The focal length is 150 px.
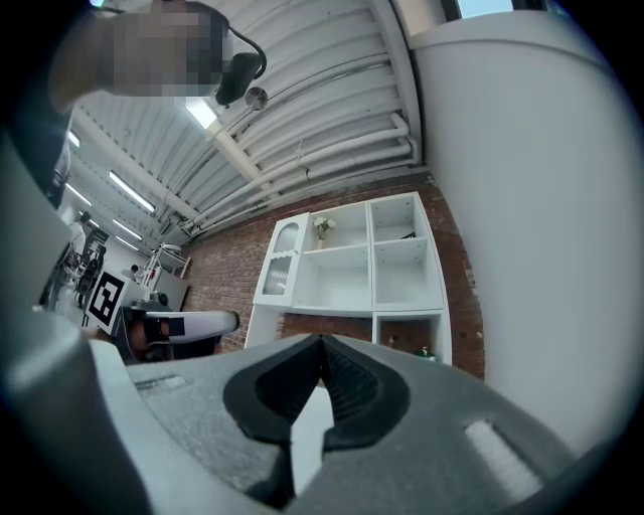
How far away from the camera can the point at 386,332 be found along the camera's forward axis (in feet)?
2.655

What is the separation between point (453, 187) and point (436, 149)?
1.433 ft

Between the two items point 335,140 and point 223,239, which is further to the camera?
point 223,239

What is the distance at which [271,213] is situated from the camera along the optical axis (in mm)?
2026

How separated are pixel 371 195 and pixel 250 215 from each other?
1836 millimetres

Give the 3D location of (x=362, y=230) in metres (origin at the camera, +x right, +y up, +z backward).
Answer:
(0.304, 0.198, -1.127)

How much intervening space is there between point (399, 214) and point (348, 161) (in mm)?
775

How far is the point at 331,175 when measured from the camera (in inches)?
60.68

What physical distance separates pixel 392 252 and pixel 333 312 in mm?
459

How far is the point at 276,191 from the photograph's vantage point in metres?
1.720

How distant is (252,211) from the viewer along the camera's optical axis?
213.3cm

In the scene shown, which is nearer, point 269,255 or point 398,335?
point 398,335

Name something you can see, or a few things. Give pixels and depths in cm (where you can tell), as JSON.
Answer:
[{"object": "white pillar", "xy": [523, 202]}, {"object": "brick wall", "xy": [219, 265], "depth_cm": 199.2}]

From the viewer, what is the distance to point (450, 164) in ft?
2.682

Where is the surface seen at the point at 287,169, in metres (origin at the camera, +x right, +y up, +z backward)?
(-0.375, 0.922, -1.454)

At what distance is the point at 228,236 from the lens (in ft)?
7.513

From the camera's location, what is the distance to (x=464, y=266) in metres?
0.778

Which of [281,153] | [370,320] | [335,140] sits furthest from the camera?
[281,153]
